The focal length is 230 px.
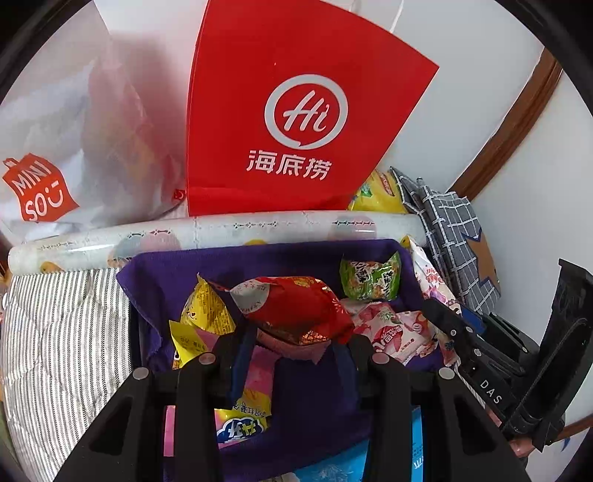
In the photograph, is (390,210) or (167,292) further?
(390,210)

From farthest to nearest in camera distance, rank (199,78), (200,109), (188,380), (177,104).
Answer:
(177,104)
(200,109)
(199,78)
(188,380)

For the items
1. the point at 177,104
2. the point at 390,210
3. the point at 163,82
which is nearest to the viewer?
the point at 163,82

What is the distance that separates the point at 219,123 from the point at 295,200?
0.14m

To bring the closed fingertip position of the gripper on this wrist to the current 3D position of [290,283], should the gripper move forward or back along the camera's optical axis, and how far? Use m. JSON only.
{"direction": "back", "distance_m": 0.037}

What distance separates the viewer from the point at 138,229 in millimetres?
184

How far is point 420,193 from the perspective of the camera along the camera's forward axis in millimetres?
346

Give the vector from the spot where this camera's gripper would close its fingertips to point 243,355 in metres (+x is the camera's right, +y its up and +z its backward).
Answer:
(-0.020, -0.005, 0.046)

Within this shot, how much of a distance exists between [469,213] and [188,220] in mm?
582

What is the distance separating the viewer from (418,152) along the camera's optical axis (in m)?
0.40

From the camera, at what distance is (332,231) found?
0.875ft

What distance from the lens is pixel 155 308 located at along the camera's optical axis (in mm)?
175

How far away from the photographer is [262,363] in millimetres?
171

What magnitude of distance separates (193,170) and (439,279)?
26.2cm

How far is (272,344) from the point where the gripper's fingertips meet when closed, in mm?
69

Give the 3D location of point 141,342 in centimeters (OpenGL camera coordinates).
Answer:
(-12.8, -7.1, -15.1)

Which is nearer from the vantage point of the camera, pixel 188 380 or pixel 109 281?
pixel 188 380

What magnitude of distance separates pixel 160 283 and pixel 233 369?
16.0cm

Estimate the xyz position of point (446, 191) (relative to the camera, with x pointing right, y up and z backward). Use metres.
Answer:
(0.466, 0.202, -0.553)

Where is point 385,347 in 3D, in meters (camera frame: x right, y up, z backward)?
(0.089, -0.086, -0.194)

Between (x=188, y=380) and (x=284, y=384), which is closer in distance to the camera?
(x=188, y=380)

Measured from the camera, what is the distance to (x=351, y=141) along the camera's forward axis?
0.22 m

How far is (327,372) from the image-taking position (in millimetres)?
202

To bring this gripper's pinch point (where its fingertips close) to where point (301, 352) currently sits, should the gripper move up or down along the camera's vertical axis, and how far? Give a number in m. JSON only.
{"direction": "down", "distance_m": 0.051}

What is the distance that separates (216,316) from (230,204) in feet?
0.48

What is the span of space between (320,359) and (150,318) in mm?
161

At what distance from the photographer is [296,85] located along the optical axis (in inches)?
6.31
